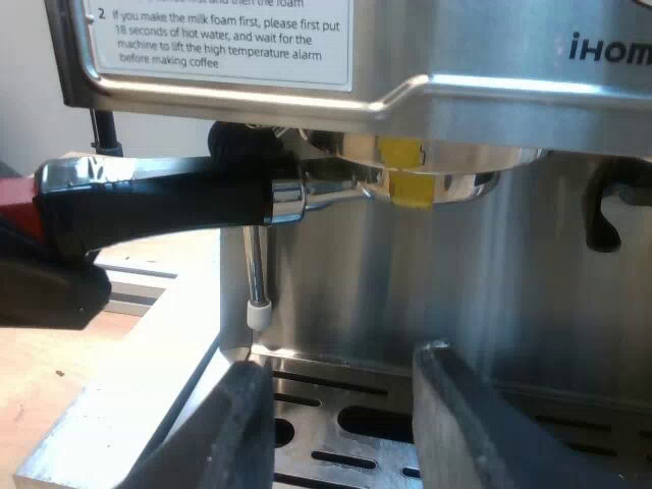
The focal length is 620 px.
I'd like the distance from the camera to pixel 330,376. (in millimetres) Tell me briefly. 333 mm.
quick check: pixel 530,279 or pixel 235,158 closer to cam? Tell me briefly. Pretty sure it's pixel 235,158.
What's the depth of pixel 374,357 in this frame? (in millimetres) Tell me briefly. Roughly 339 mm.
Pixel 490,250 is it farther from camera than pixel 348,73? Yes.
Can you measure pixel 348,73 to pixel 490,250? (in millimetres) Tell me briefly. roughly 164 mm
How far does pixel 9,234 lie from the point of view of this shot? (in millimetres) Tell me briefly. 184 mm from the camera.
